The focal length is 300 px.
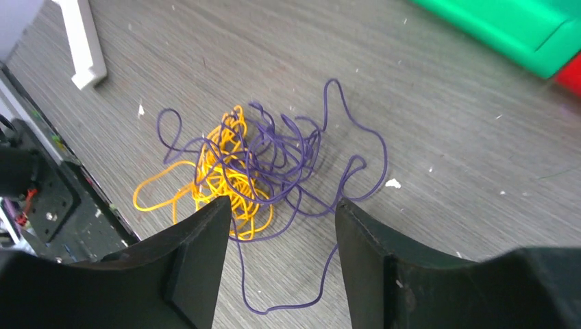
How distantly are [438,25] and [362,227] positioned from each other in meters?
0.200

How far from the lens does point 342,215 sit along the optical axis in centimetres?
13.2

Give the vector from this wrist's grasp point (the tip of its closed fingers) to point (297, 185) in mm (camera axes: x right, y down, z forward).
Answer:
(11, -4, 95)

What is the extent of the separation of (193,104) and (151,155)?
0.235 feet

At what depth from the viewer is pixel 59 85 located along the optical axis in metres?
0.408

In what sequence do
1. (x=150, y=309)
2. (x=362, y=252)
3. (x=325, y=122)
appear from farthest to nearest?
(x=325, y=122)
(x=362, y=252)
(x=150, y=309)

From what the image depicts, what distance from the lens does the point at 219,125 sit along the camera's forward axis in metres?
0.288

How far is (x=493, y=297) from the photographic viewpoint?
0.042m

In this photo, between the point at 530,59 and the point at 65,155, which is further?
the point at 65,155

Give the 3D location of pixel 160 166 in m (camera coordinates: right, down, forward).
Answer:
(-0.132, -0.002, 0.308)

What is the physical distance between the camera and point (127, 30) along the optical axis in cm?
37.0

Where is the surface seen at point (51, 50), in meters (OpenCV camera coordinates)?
(-0.348, -0.174, 0.433)

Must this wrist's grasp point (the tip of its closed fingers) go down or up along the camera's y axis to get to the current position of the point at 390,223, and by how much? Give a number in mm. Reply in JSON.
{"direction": "down", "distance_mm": 22}

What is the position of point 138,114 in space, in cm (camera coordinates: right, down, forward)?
(-17.0, -6.1, 33.6)

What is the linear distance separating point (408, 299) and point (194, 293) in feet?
0.212

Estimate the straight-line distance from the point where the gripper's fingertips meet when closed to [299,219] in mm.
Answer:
95

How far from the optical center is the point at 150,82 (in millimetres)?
337

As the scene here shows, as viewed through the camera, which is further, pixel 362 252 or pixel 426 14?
pixel 426 14

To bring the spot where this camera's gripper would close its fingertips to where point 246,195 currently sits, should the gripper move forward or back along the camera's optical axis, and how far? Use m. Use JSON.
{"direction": "forward", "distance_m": 0.090}

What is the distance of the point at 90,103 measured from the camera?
1.227ft

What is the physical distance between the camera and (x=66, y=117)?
389 millimetres

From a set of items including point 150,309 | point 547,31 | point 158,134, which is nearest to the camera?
point 150,309

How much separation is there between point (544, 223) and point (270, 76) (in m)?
0.231

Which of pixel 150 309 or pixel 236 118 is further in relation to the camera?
pixel 236 118

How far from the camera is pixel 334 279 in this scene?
0.221 m

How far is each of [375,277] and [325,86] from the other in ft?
0.642

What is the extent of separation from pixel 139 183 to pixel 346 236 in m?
0.266
